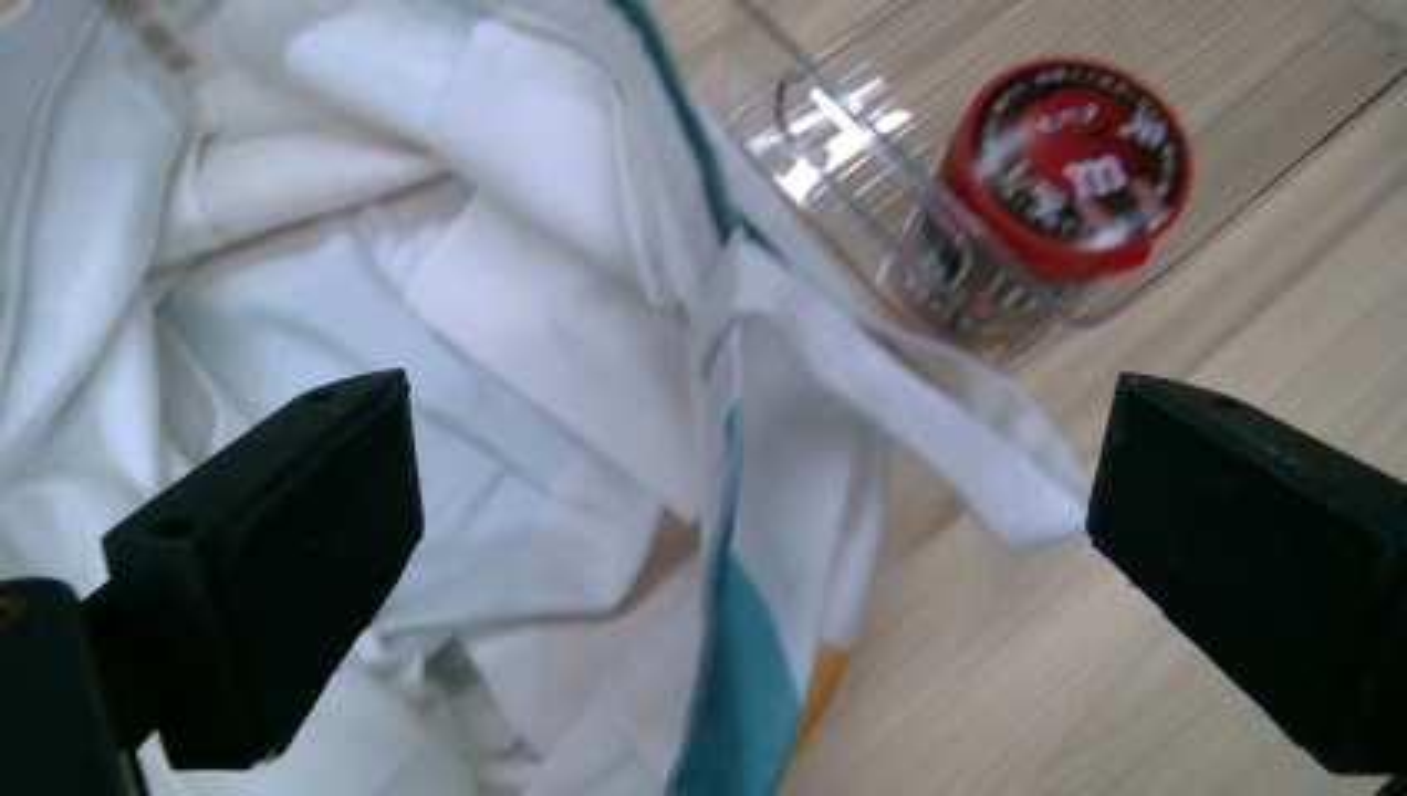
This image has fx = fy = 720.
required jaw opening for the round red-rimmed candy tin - 62 mm
